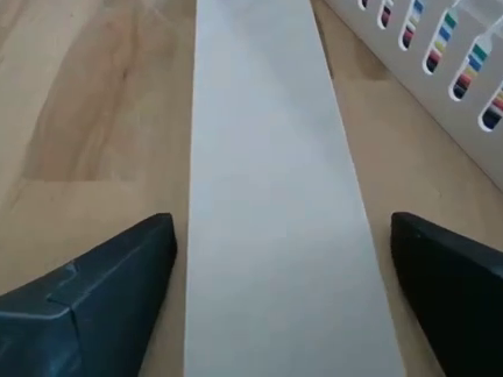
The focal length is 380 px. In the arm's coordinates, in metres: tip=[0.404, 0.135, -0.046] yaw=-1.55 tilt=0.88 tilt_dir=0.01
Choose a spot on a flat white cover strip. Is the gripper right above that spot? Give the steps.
Flat white cover strip: at (273, 157)
Where the gripper would land: (284, 233)
Gap right in the image ≈ -0.003 m
Gap up in the image ≈ 0.021 m
Image right, in the arm's axes = (cos(yaw), sin(yaw)) = (cos(-1.55), sin(-1.55)) = (0.021, -1.000)
Image up, in the arm's axes = (-sin(yaw), cos(yaw)) = (1.000, 0.021)
Move = gap right · image right + gap up · image up = -0.003 · (0.021, -1.000) + 0.021 · (1.000, 0.021) = (0.021, 0.003) m
Target = tip + move = (0.404, 0.135) + (0.021, 0.003) = (0.425, 0.138) m
Distance to move = √(0.021² + 0.003²) = 0.021 m
Lined up (within 0.02 m)? 0.021 ≥ 0.02, so no
